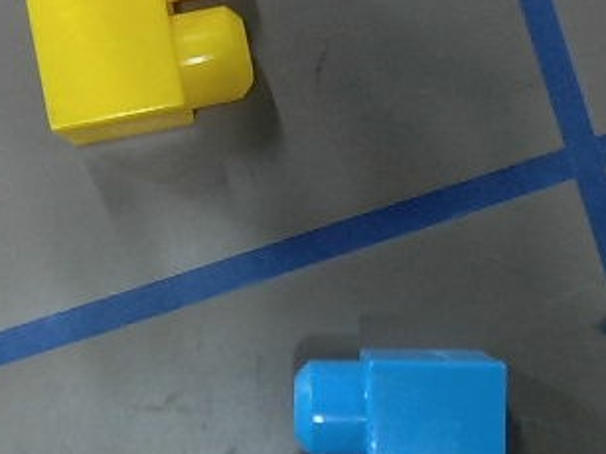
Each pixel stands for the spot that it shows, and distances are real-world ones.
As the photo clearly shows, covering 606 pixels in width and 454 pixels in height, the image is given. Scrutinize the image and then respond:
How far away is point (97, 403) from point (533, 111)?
0.158 m

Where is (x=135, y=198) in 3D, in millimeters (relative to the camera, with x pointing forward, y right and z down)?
(274, -50, -9)

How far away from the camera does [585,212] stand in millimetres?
277

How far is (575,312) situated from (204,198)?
0.386 feet

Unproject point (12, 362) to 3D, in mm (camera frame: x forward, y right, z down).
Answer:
(272, -87, 41)

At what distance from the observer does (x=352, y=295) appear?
0.275 metres

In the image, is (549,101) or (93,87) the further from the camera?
(549,101)

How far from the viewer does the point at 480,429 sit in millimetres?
243

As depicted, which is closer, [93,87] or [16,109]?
[93,87]

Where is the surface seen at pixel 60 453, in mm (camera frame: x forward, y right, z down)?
(272, -73, 68)

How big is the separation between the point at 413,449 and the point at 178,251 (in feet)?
0.297

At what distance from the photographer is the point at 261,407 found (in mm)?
274

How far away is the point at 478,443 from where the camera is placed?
0.798 feet

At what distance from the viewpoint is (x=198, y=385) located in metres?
0.274

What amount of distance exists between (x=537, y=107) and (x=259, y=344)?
11.0 cm

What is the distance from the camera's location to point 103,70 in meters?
0.243

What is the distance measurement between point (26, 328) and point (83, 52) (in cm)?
8.6

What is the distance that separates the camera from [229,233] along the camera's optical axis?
0.275m

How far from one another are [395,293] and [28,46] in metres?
0.132

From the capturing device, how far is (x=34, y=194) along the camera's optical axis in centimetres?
27.4
